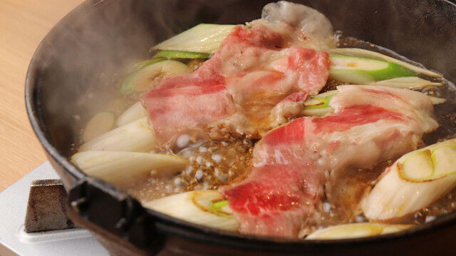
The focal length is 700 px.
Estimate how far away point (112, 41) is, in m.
0.413
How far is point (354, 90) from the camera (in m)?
0.375
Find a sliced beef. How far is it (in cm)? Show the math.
Position in the image: (324, 154)
Opposite edges: (234, 214), (422, 94)
Size in pixels = √((422 - 234)² + (214 - 94)²) = 223 px
Real size ≈ 11.0 cm
Depth = focal length × real size / size in pixels = 700 × 11.0 / 223 = 34.5 cm
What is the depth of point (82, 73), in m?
0.390
